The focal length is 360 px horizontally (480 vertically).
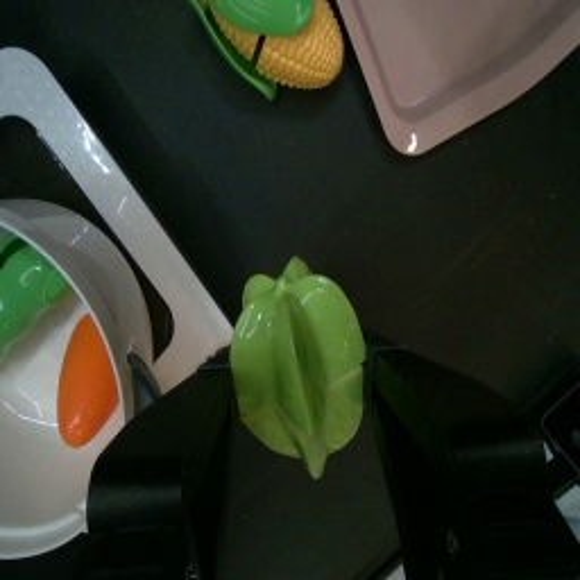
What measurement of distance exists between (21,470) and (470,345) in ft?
0.958

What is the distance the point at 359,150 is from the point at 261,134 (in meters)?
0.058

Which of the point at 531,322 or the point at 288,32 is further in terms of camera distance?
the point at 531,322

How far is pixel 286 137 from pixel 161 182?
7.9 cm

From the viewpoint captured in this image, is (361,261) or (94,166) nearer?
(94,166)

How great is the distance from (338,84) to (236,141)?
0.210 feet

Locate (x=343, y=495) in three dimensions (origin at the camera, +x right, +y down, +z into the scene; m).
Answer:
(0.040, 0.116, 0.271)

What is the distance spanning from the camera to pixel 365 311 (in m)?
0.236

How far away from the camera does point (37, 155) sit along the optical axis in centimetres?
19.1

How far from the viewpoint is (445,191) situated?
0.217 meters

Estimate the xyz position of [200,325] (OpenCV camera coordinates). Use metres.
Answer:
(-0.050, 0.013, 0.196)

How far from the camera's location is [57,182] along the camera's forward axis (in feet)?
0.638

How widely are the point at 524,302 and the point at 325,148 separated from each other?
0.153 metres

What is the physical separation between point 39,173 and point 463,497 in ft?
0.741

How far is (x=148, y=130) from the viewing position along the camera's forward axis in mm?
210

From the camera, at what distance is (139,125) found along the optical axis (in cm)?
21.0

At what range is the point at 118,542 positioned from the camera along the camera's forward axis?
0.068 m

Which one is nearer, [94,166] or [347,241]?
[94,166]

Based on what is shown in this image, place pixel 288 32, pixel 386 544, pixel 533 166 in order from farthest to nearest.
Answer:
1. pixel 386 544
2. pixel 533 166
3. pixel 288 32

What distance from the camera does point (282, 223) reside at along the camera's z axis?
223 mm

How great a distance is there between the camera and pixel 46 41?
0.200 metres

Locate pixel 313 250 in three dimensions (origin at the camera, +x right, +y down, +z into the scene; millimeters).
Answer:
(14, -20, 227)

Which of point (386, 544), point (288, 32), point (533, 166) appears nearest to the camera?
point (288, 32)
